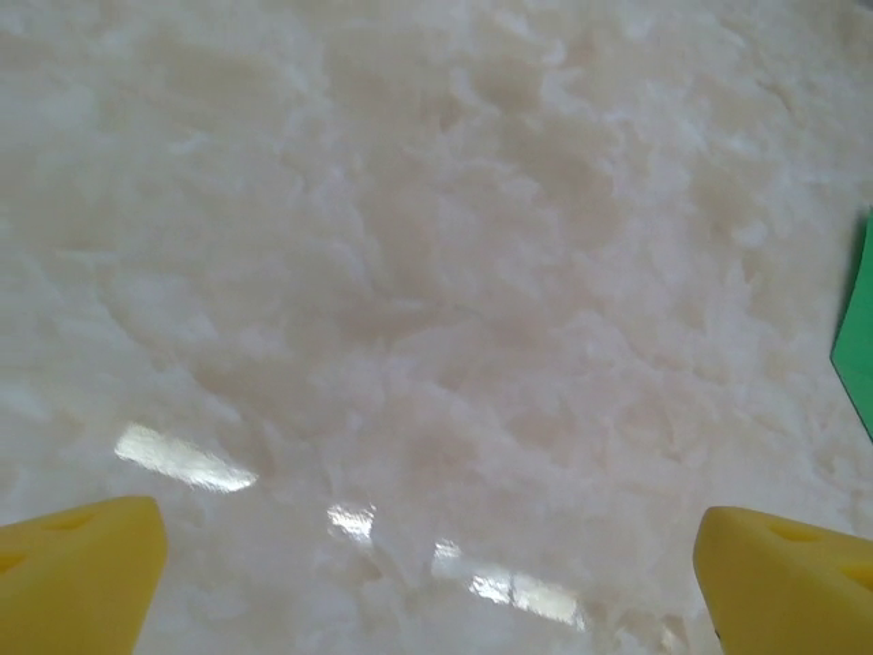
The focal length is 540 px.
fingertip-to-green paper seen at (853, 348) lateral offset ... 223 mm right
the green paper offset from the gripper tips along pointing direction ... 181 mm
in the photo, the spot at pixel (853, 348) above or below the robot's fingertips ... above
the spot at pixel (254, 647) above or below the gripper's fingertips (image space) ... below
